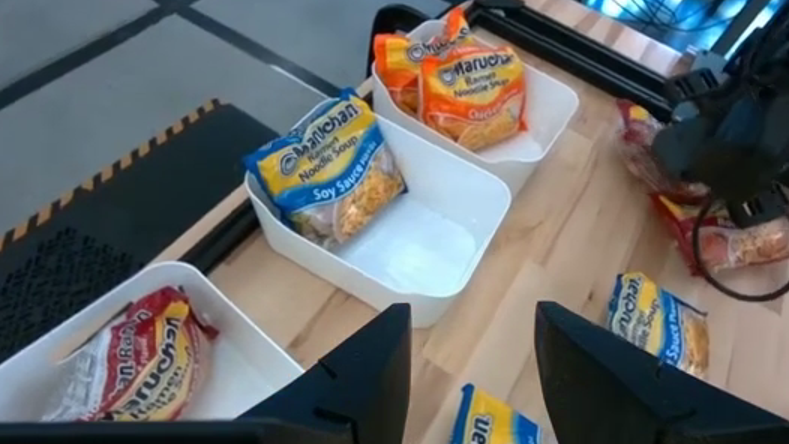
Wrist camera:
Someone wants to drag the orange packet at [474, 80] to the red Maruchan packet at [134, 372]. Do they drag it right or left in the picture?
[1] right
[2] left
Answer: 2
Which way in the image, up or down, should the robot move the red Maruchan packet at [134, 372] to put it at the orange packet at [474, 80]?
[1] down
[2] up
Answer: 2
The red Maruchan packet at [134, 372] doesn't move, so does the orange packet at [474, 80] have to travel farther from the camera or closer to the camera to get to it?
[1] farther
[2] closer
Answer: 2
